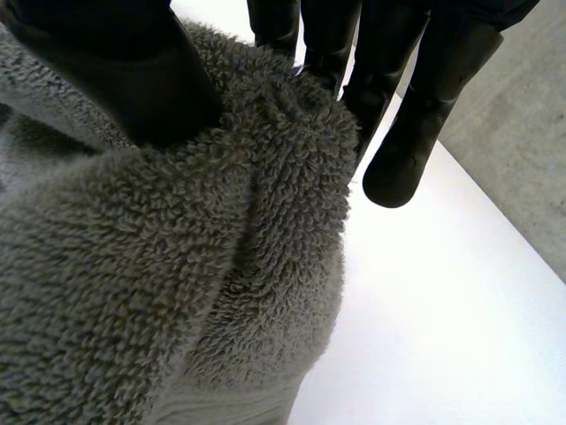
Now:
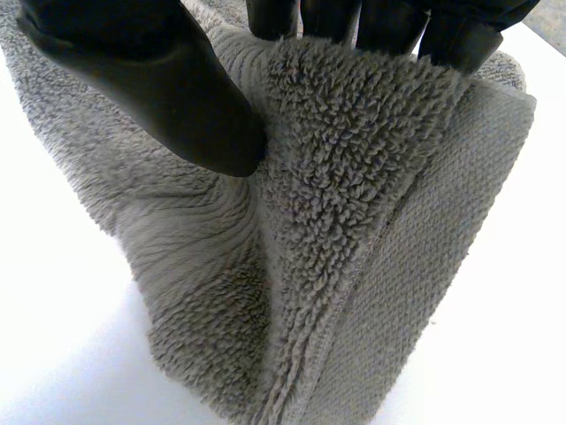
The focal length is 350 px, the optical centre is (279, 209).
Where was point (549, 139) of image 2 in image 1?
[519, 346]
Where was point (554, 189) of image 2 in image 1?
[524, 412]
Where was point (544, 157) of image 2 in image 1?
[514, 368]
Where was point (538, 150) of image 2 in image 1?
[509, 359]
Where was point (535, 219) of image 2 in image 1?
out of view
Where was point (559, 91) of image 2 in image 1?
[526, 286]
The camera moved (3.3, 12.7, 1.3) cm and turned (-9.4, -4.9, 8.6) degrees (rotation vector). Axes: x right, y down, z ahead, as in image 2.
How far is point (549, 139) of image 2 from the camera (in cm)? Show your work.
In image 1: (519, 346)
Lens distortion: small
With the camera's turn undone = (519, 346) rotated by (9.4, 4.9, -8.6) degrees = (569, 250)
Shift in y = 250 - 139 = 111 px
Pixels from centre = 250 - 209 = 41 px
Depth = (focal length * move down - pixels from centre * move ahead) / shift = (350 * 12.7 - 41 * 1.3) / 111 = (4445 - 53.3) / 111 = 4391.7 / 111 = 39.6 cm
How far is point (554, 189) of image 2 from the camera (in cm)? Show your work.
In image 1: (524, 412)
Lens distortion: small
With the camera's turn undone = (524, 412) rotated by (9.4, 4.9, -8.6) degrees = (576, 313)
Shift in y = 313 - 189 = 124 px
Pixels from centre = 313 - 209 = 104 px
Depth = (focal length * move down - pixels from centre * move ahead) / shift = (350 * 12.7 - 104 * 1.3) / 124 = (4445 - 135.2) / 124 = 4309.8 / 124 = 34.8 cm
